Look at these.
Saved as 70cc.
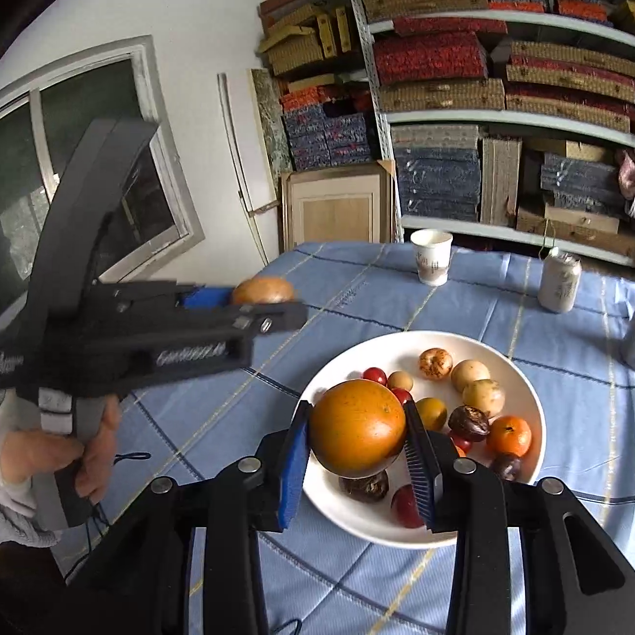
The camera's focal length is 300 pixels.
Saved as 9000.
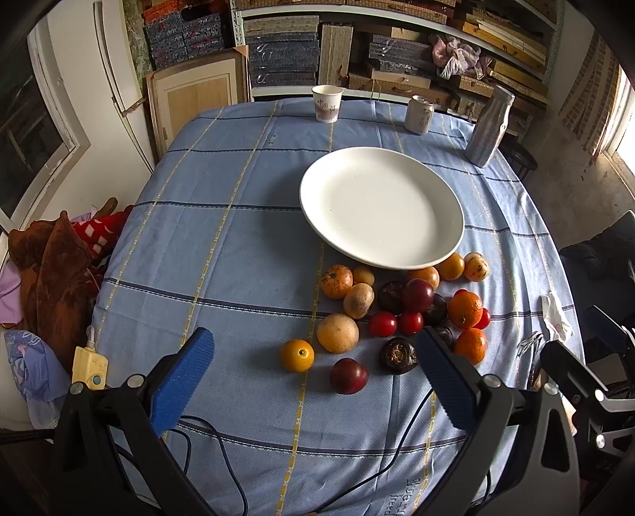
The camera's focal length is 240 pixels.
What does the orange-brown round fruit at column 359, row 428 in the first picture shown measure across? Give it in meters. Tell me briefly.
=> 0.034 m, roughly.
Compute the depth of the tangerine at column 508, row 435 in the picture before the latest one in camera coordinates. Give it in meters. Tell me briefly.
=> 0.234 m or so.
